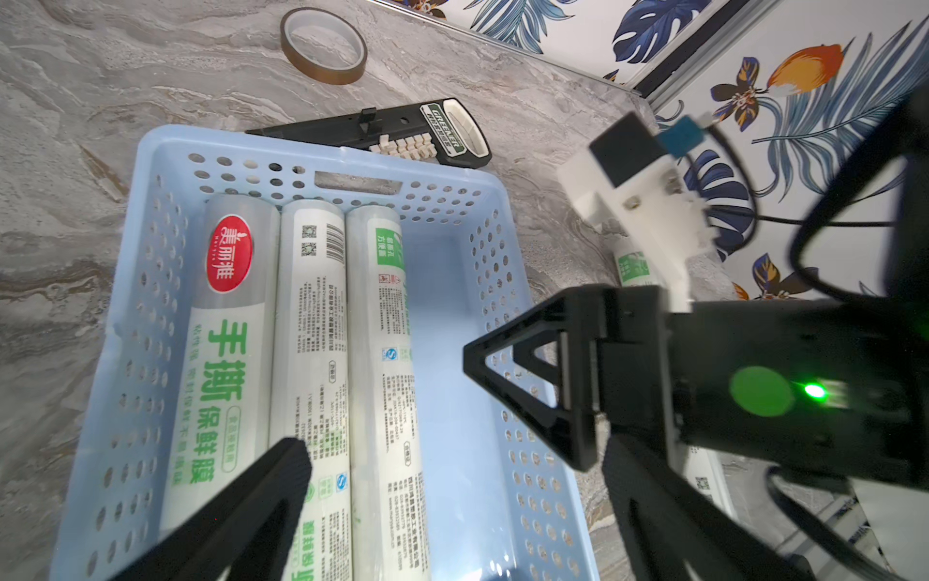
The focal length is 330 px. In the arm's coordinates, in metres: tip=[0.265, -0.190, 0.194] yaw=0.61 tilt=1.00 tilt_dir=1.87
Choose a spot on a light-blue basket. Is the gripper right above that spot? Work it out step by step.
Light-blue basket: pixel (508, 527)
Spot straight below the gripper: (364, 453)
Error right in the picture ≈ 0.131 m
Error up in the picture ≈ -0.052 m
Picture right, in the arm's axes = (cos(yaw), sin(yaw)) = (cos(0.61), sin(0.61)) = (0.820, 0.573)
Picture up, in the arm's axes = (-sin(yaw), cos(yaw)) = (-0.573, 0.820)
Move = error right × picture right + error up × picture up = 0.131 × (0.820, 0.573) + (-0.052) × (-0.573, 0.820) = (0.137, 0.032) m
Target = tip + move = (0.265, -0.190) + (0.137, 0.032) = (0.402, -0.158) m
Distance to move = √(0.137² + 0.032²) = 0.141 m
Lined up (within 0.02 m)? 0.141 ≥ 0.02, so no
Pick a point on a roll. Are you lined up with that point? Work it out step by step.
Roll: pixel (388, 499)
Spot straight below the gripper: (364, 453)
Error right in the picture ≈ 0.018 m
Error up in the picture ≈ -0.025 m
Picture right, in the arm's axes = (cos(yaw), sin(yaw)) = (cos(0.61), sin(0.61)) = (0.820, 0.573)
Picture up, in the arm's axes = (-sin(yaw), cos(yaw)) = (-0.573, 0.820)
Move = error right × picture right + error up × picture up = 0.018 × (0.820, 0.573) + (-0.025) × (-0.573, 0.820) = (0.029, -0.010) m
Target = tip + move = (0.265, -0.190) + (0.029, -0.010) = (0.294, -0.200) m
Distance to move = √(0.029² + (-0.010)²) = 0.031 m
Lined up (within 0.02 m)? 0.031 ≥ 0.02, so no
